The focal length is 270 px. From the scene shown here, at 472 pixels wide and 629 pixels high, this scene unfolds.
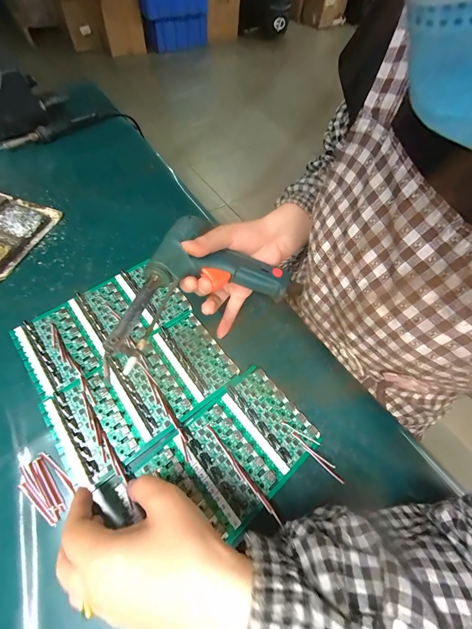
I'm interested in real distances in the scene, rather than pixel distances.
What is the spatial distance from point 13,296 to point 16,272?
0.124 ft

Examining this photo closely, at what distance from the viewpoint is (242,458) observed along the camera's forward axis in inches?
10.54

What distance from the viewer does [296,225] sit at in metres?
0.326

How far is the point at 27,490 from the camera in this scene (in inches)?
9.65

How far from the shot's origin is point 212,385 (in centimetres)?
30.0

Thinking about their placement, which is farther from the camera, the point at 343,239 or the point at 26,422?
the point at 26,422

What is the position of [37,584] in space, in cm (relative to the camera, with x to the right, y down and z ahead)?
(-16.1, 21.9, 21.6)

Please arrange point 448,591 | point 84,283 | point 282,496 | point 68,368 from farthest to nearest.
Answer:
point 84,283 > point 68,368 > point 282,496 > point 448,591

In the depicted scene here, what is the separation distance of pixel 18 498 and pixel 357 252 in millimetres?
373

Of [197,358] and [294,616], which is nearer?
[294,616]

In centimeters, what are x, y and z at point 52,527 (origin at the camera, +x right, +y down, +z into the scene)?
(-16.1, 18.7, 23.4)

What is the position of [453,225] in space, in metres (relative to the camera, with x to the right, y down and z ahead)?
(0.140, -0.057, 0.171)

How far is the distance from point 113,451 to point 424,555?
263 millimetres

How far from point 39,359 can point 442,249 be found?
0.389 metres

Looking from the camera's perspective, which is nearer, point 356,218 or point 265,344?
point 356,218

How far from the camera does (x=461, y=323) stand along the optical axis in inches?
6.96

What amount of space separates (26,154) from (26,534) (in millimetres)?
558

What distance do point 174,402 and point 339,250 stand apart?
22.8 centimetres

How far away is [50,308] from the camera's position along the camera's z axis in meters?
0.334

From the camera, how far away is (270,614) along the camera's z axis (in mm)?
143

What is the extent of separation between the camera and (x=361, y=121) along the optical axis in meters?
0.203

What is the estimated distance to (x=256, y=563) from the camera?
16.0cm

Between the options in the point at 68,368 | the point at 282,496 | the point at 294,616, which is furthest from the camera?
the point at 68,368
